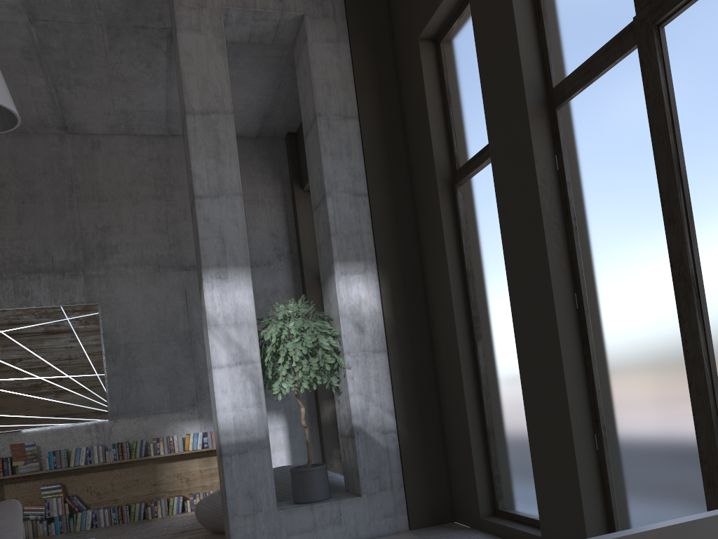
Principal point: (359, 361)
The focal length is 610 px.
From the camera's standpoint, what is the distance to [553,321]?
12.9ft

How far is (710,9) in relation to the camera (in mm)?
2902

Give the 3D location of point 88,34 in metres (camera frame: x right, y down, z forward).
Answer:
(-2.69, -3.26, 6.12)

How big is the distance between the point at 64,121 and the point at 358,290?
497cm

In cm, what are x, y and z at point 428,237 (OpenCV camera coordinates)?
(63, -112, 554)

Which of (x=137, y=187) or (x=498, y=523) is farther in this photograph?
(x=137, y=187)

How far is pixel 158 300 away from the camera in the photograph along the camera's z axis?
8.26 metres

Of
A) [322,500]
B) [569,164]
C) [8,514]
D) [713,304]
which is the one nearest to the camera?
[8,514]

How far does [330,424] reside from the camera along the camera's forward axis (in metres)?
8.66

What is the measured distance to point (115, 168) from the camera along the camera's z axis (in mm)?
8252

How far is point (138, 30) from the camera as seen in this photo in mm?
6155

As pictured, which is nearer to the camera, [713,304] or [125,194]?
[713,304]

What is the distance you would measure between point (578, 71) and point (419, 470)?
3.37 m

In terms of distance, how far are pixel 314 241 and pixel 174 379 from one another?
2741mm

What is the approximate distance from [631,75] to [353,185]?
2.69m

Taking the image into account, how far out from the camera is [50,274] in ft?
25.9

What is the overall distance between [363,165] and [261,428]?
255 centimetres

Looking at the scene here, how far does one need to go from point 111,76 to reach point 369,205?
11.8 ft

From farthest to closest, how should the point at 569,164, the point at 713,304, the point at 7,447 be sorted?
the point at 7,447, the point at 569,164, the point at 713,304

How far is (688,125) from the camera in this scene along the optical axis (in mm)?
3081

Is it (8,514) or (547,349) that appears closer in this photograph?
(8,514)

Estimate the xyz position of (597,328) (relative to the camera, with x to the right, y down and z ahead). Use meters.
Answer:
(1.49, -0.21, 3.86)

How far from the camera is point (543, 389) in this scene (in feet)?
13.5
